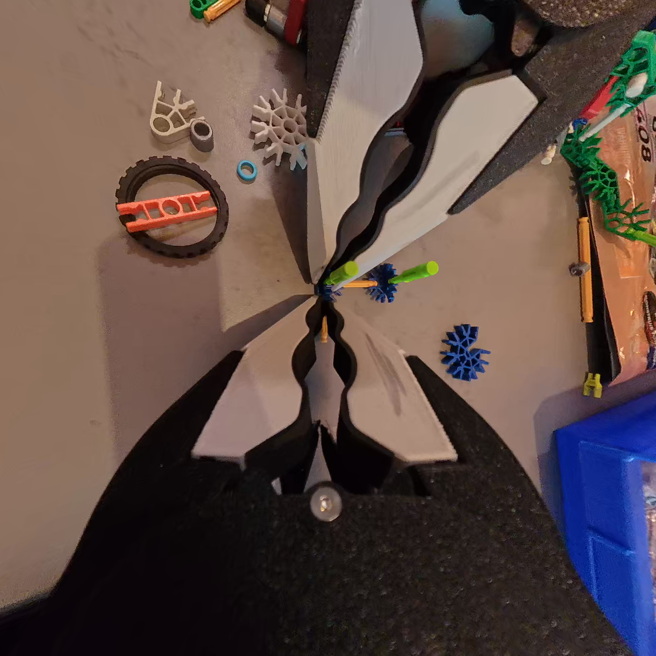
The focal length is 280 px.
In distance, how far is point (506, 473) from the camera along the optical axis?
0.060m

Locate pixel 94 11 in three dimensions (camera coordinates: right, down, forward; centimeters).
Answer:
(-10.0, -13.6, 11.9)

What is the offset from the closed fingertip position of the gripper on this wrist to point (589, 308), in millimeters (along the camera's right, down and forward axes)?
(215, -1, 74)

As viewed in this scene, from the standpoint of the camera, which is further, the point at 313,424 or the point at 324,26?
the point at 313,424

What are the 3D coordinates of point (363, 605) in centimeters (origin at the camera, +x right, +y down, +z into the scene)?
(0.5, 4.0, 4.0)

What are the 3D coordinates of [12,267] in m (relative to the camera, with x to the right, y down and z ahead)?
(-0.126, -0.024, 0.110)

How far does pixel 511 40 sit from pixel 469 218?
0.120m

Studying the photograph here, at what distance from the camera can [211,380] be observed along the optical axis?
0.274 feet

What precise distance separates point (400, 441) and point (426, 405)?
0.048ft

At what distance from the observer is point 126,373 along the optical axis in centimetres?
12.3

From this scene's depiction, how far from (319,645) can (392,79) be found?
5.18 inches

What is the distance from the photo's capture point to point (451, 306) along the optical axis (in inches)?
7.30

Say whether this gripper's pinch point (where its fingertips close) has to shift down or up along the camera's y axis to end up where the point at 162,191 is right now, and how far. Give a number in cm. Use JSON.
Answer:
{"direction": "up", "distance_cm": 4.8}

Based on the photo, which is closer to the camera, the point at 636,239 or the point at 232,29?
the point at 232,29

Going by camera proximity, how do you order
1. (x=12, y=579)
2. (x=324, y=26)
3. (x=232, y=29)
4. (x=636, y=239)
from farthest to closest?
(x=636, y=239) → (x=232, y=29) → (x=12, y=579) → (x=324, y=26)

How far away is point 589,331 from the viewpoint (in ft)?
0.769

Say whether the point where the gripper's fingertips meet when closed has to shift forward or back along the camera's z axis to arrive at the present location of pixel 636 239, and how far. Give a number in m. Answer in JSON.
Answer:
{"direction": "forward", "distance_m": 0.055}

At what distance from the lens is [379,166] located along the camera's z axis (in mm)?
167

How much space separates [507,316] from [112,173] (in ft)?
0.816

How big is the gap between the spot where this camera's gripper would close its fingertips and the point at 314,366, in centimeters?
3.7

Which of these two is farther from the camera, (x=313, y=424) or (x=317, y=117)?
(x=313, y=424)

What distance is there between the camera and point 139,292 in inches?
4.91

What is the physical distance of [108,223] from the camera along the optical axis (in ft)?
0.396

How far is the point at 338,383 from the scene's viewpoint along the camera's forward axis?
0.158 metres

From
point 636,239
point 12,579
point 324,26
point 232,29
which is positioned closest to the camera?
point 324,26

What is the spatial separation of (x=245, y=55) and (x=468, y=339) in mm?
206

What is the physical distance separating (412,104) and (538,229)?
16.5 cm
